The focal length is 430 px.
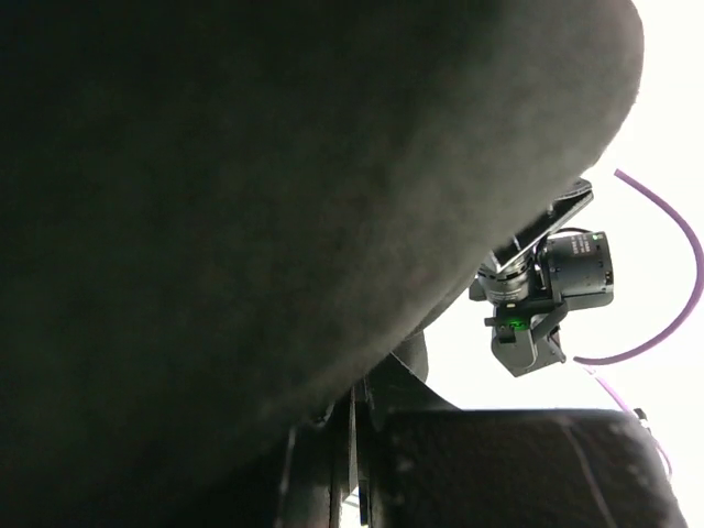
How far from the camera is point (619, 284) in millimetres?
848

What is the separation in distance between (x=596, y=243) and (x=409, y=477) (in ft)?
1.382

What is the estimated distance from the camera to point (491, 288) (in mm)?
433

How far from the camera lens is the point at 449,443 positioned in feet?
0.105

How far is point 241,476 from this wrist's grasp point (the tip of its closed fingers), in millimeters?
119

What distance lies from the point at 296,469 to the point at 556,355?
460 millimetres

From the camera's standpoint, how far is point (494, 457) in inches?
1.23

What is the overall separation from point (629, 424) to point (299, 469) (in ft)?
0.100

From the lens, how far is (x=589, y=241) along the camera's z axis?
0.396m

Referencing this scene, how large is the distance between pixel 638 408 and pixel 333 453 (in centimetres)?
88.9

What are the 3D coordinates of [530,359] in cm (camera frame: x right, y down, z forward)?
(17.6, 9.5, 43.8)

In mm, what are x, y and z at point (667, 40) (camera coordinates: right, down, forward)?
(487, -356, 672)

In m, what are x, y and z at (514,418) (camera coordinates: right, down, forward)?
(0.012, 0.012, 0.033)

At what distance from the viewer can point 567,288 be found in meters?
0.409

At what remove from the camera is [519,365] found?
44.9 cm

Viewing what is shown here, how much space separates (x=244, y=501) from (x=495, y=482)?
0.057 feet

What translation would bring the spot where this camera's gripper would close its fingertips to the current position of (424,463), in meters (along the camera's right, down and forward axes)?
(0.006, -0.004, -0.118)

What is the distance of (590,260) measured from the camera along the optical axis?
1.284ft

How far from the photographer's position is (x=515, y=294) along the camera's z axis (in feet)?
1.395
